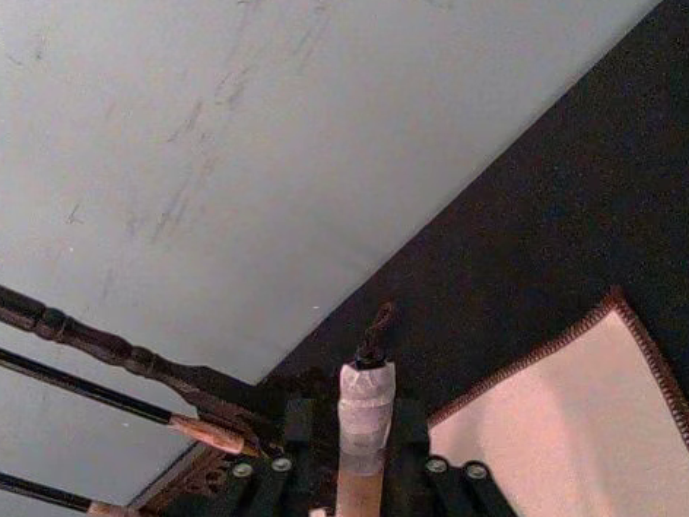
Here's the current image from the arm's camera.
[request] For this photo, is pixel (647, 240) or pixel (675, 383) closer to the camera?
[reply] pixel (675, 383)
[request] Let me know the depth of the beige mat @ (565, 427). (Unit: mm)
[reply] 253
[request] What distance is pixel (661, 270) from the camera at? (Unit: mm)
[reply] 248
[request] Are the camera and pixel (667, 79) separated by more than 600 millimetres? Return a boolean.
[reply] false
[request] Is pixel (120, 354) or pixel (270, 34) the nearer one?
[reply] pixel (120, 354)
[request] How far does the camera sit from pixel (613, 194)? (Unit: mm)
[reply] 286
